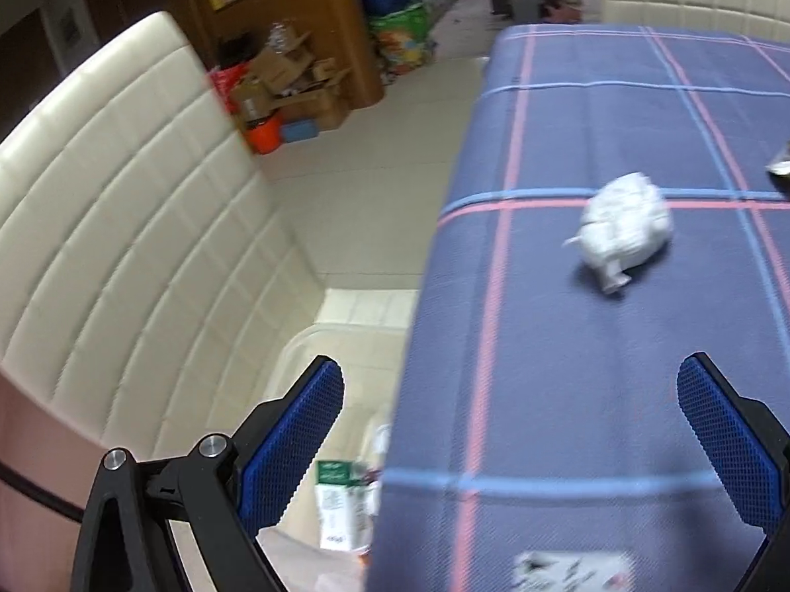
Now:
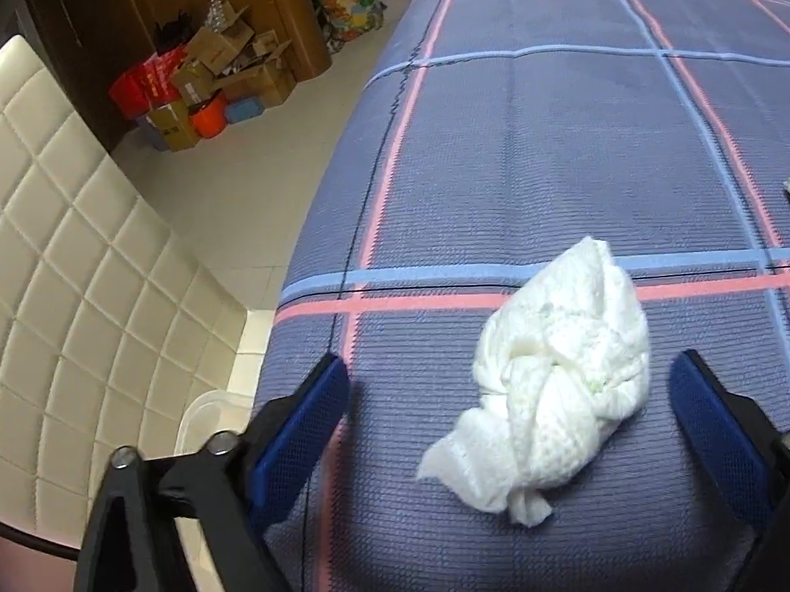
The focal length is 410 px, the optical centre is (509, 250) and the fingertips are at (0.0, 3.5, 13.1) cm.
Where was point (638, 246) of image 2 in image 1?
[663, 184]
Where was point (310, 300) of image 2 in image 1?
[476, 205]
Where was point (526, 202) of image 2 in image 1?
[599, 162]
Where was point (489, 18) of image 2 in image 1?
[564, 60]
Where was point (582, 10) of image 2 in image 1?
[628, 57]
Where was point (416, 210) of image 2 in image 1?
[537, 162]
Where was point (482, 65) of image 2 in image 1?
[564, 91]
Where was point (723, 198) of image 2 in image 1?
[713, 165]
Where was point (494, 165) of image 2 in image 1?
[580, 144]
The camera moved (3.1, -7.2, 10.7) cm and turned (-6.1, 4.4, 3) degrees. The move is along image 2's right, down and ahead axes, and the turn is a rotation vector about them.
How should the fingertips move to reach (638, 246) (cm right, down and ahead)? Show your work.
Match in image 1: (663, 184)
Lens distortion: small
Without the rotation = (663, 184) rotated by (6.1, -4.4, -3) degrees = (626, 133)
Shift in y = 133 - 246 = -113 px
Pixels from centre = 133 - 250 = -117 px
Depth = (focal length × move down - pixels from centre × move ahead) / shift = (410 × (-7.2) - (-117) × 10.7) / (-113) = (-2952 - (-1251.9)) / (-113) = -1700.1 / (-113) = 15.0 cm
Right of the camera ≈ 4.9 cm
Down from the camera ≈ -0.1 cm
From the fingertips = (right, down, depth) - fingertips = (4.9, -0.1, 15.0) - (0.0, 3.5, 13.1) = (4.9, -3.6, 1.9) cm
If I closed now, would that point be between the fingertips? no
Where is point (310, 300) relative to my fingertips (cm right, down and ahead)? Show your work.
Match in image 1: (476, 205)
Lens distortion: noticeable, but triangulation still works here
Without the rotation = (476, 205) rotated by (6.1, -4.4, -3) degrees = (440, 162)
Shift in y = 162 - 300 = -138 px
Pixels from centre = 162 - 250 = -88 px
Depth = (focal length × move down - pixels from centre × move ahead) / shift = (410 × (-7.2) - (-88) × 10.7) / (-138) = (-2952 - (-941.6)) / (-138) = -2010.4 / (-138) = 14.6 cm
Right of the camera ≈ -7.8 cm
Down from the camera ≈ 2.0 cm
From the fingertips = (right, down, depth) - fingertips = (-7.8, 2.0, 14.6) - (0.0, 3.5, 13.1) = (-7.8, -1.5, 1.5) cm
If I closed now, would that point be between the fingertips? no
